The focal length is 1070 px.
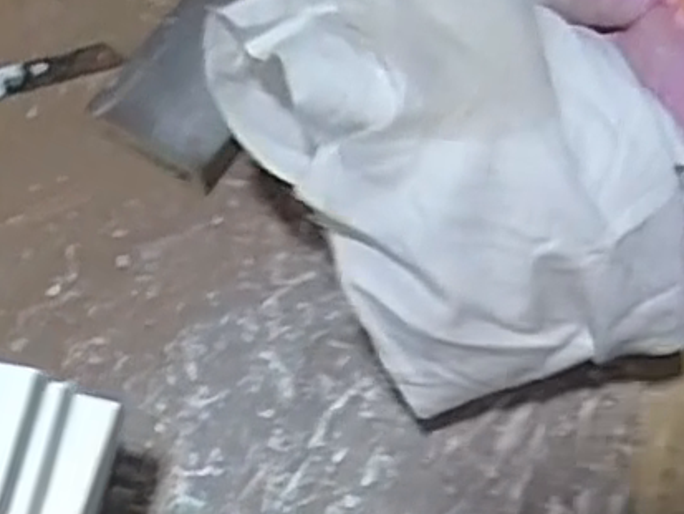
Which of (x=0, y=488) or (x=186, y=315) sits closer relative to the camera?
(x=0, y=488)

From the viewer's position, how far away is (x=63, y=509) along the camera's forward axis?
397mm

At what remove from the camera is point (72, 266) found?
0.535 metres

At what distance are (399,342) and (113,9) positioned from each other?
30.2cm

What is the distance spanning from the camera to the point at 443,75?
1.318 feet

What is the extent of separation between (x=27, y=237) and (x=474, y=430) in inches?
9.52

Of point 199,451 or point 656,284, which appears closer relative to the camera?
point 656,284

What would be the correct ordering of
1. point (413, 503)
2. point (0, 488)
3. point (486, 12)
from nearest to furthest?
point (0, 488), point (486, 12), point (413, 503)

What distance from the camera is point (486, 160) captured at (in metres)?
0.396

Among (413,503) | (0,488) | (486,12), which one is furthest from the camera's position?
(413,503)

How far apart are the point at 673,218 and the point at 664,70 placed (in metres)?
0.064

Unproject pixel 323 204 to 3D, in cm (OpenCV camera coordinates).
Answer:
(-0.7, -2.0, 41.2)

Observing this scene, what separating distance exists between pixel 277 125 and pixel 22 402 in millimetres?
156

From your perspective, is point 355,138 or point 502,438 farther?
point 502,438

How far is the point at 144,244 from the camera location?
1.787 ft

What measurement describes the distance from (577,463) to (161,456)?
0.192 metres

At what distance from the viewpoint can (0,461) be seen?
37.5 centimetres

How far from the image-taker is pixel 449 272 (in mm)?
408

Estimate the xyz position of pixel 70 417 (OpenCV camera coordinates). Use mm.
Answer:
(-97, 57, 388)

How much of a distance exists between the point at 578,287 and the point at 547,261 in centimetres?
2.0

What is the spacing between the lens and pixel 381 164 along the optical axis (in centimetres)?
40.0

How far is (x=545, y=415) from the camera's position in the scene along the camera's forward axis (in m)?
0.496

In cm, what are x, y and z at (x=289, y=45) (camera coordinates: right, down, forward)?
(-2.0, -8.0, 41.2)
